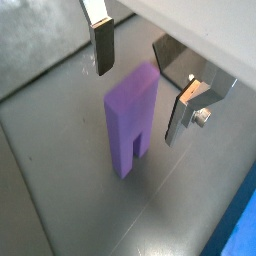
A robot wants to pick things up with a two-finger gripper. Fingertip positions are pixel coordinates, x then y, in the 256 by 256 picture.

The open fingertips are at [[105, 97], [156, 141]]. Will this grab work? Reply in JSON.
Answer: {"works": true}

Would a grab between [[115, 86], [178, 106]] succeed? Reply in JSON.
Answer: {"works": true}

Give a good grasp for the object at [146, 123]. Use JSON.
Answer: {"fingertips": [[97, 137], [164, 98]]}

